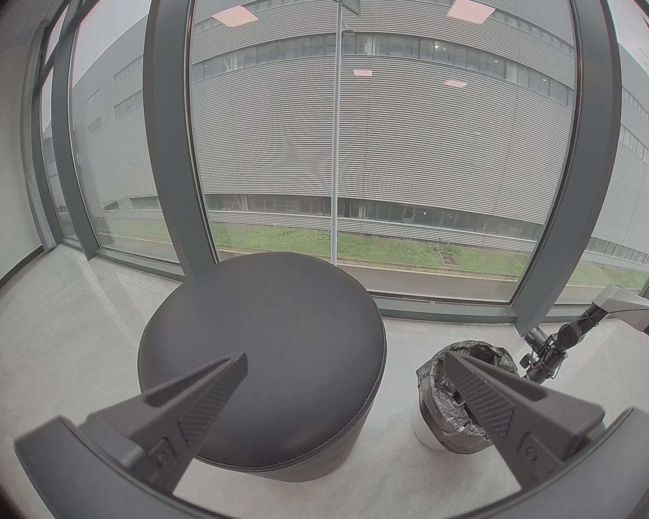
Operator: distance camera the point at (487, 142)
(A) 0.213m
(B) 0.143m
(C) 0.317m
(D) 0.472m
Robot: D
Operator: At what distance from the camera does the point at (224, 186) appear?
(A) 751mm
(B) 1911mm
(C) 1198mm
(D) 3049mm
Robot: A
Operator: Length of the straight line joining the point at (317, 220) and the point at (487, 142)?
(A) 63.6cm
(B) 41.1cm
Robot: A
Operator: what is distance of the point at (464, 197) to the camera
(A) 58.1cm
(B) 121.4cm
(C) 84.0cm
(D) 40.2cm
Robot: A
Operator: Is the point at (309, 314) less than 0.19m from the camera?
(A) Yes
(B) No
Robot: B
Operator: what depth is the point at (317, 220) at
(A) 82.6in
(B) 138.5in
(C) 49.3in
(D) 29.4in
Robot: D
